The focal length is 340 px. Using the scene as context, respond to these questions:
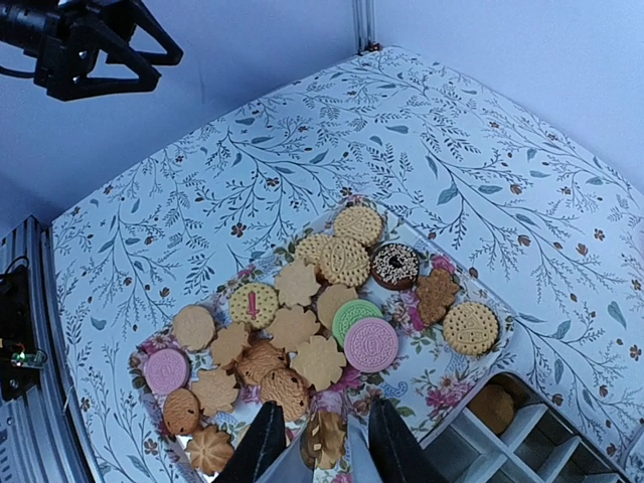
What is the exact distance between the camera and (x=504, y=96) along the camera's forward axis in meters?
0.473

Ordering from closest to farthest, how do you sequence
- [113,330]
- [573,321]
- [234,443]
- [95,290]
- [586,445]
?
[586,445], [234,443], [573,321], [113,330], [95,290]

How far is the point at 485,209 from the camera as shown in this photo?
345 mm

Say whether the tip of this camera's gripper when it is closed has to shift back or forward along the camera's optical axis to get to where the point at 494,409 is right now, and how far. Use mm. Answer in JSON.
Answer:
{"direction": "forward", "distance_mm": 118}

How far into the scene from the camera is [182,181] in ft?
1.396

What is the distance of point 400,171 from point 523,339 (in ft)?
0.752

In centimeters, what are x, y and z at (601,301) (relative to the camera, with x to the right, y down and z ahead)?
(27.9, 6.2, 26.3)

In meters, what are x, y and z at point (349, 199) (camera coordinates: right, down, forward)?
(0.027, -0.041, 0.352)

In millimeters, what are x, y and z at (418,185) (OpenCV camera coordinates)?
(107, -61, 374)

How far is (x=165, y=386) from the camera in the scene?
0.851ft

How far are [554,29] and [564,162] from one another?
187 millimetres

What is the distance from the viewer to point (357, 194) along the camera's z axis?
35.3 cm

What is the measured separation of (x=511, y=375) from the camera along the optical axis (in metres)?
0.198

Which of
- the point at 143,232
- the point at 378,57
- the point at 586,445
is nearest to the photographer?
the point at 586,445

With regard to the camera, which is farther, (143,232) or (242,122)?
(242,122)

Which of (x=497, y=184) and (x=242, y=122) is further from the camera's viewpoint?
(x=242, y=122)

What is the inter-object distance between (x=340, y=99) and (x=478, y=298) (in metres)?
0.360

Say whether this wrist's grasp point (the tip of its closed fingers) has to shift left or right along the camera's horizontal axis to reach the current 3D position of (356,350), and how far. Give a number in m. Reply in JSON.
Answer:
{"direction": "right", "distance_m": 0.024}

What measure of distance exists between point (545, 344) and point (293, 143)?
1.232 feet

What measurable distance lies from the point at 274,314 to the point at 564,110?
0.484 metres

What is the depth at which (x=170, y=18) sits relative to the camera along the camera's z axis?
41.0cm

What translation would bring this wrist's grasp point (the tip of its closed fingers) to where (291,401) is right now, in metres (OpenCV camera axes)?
(-0.025, 0.069, 0.143)

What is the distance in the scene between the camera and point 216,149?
45.6cm

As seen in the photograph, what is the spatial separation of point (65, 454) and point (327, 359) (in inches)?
11.31

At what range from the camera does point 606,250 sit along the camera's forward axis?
293mm

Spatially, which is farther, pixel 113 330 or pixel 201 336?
pixel 113 330

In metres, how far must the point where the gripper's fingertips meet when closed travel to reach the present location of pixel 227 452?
0.190
